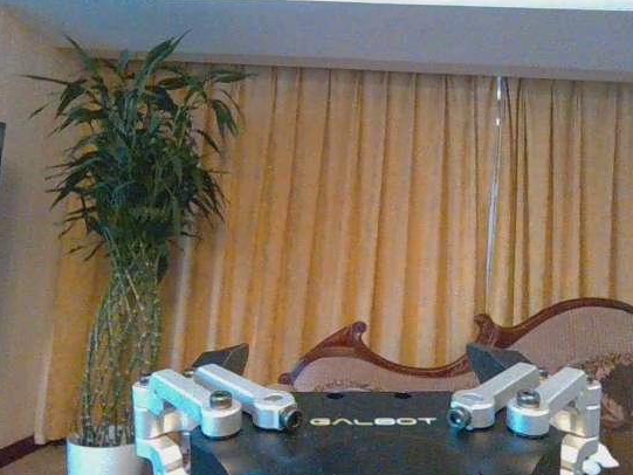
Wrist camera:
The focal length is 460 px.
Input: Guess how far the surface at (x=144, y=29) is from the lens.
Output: The surface at (x=144, y=29) sits about 236 centimetres away.
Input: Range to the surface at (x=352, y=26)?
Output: The camera is 217 centimetres from the surface at (x=352, y=26).
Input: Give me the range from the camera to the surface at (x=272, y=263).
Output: That's 264 centimetres.
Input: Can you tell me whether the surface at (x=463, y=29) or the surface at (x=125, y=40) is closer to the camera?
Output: Pretty sure it's the surface at (x=463, y=29).
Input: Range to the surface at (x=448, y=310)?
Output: 251 centimetres or so.
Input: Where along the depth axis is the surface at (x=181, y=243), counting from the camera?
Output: Its depth is about 264 centimetres.
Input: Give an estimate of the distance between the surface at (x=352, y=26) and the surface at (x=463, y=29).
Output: It comes to 52 centimetres.
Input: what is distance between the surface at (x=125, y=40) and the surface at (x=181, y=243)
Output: ~112 centimetres
